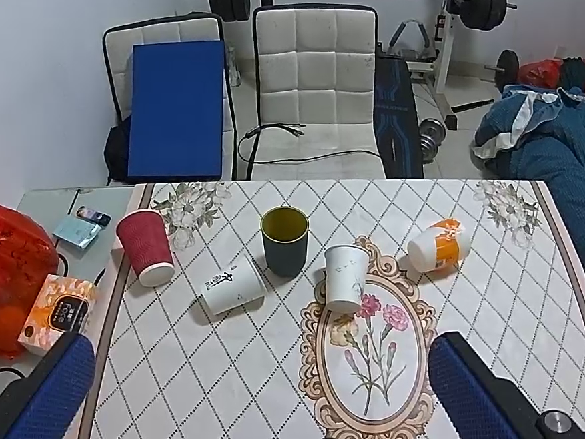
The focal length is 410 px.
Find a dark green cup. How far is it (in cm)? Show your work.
Position in the image: (284, 239)
Edge pixels: (284, 206), (284, 278)
Apparent span = 278 - 206 = 72 px
Physical span ≈ 11.4 cm
Depth = focal length * physical span / apparent span = 410 * 11.4 / 72 = 64.9 cm
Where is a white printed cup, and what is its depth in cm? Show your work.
Position in the image: (232, 286)
Edge pixels: (207, 314), (258, 271)
Apparent span = sqrt((258 - 207)^2 + (314 - 271)^2) = 67 px
Physical span ≈ 10.0 cm
Depth = focal length * physical span / apparent span = 410 * 10.0 / 67 = 61.2 cm
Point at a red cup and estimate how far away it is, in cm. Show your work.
Position in the image: (144, 246)
Edge pixels: (132, 212), (165, 283)
Apparent span = sqrt((165 - 132)^2 + (283 - 212)^2) = 78 px
Physical span ≈ 12.9 cm
Depth = focal length * physical span / apparent span = 410 * 12.9 / 78 = 67.8 cm
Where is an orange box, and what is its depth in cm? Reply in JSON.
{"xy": [58, 311], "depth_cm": 57.1}
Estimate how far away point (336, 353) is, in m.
0.557
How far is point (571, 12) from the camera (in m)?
1.837
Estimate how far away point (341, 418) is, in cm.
49.3
